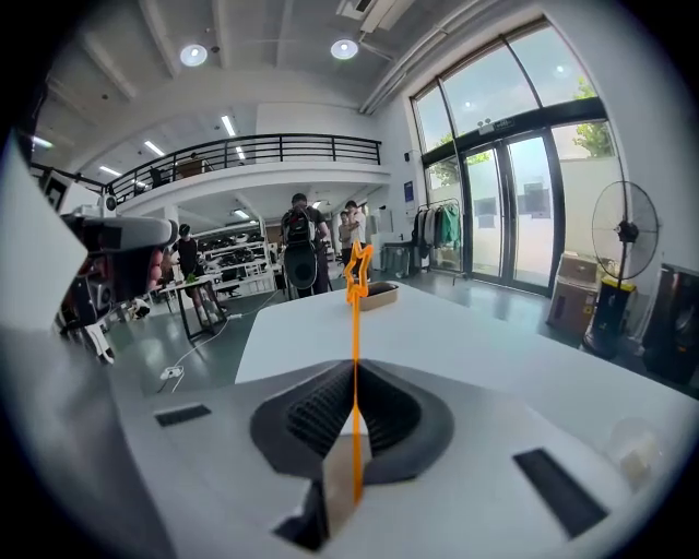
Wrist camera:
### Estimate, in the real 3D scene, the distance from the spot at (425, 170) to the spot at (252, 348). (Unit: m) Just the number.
4.53

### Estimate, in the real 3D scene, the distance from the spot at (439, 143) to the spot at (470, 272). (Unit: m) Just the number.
2.94

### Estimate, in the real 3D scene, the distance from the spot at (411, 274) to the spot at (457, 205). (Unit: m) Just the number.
1.83

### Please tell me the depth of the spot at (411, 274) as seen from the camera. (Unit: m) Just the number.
3.86

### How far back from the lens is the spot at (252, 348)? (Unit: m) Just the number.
0.37

